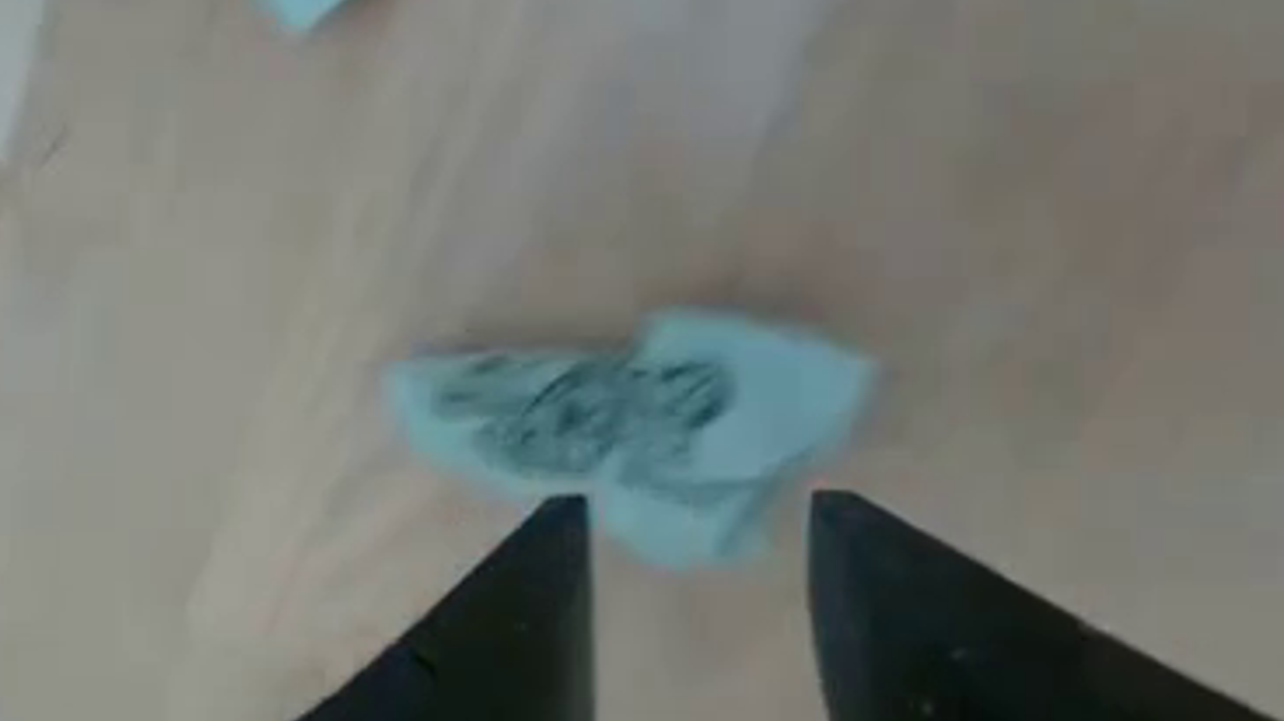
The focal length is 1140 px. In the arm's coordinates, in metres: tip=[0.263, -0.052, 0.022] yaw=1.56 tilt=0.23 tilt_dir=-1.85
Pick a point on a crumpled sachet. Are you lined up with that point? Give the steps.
Crumpled sachet: pixel (631, 418)
Spot straight below the gripper: (727, 408)
Error right in the image ≈ -0.012 m
Error up in the image ≈ -0.002 m
Image right, in the arm's axes = (cos(yaw), sin(yaw)) = (cos(1.56), sin(1.56)) = (0.011, 1.000)
Image up, in the arm's axes = (-sin(yaw), cos(yaw)) = (-1.000, 0.011)
Move = error right × image right + error up × image up = -0.012 × (0.011, 1.000) + (-0.002) × (-1.000, 0.011) = (0.002, -0.012) m
Goal = tip + move = (0.263, -0.052) + (0.002, -0.012) = (0.265, -0.064) m
Length of the move = √(0.002² + (-0.012)²) = 0.012 m
Lined up (within 0.02 m)? 0.012 < 0.02, so yes
